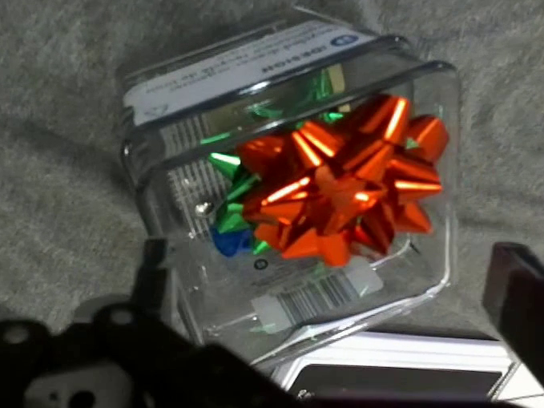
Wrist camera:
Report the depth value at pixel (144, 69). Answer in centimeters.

around 24.3 cm

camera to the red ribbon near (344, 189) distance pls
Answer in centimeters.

around 17.5 cm

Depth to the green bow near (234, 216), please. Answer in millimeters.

around 208 mm

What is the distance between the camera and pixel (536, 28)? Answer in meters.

around 0.310 m

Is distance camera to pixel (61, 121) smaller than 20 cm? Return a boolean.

false

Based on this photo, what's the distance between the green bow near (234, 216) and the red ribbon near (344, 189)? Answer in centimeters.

around 4.9 cm

